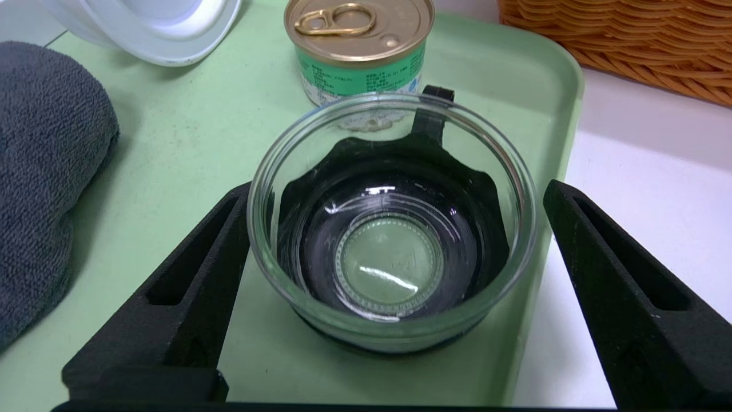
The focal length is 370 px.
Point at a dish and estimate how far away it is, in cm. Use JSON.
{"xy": [392, 229], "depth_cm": 14.0}
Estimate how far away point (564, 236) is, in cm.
11.4
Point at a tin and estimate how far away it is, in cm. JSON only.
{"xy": [359, 48], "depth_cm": 15.4}
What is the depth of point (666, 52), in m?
0.175
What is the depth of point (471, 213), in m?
0.131
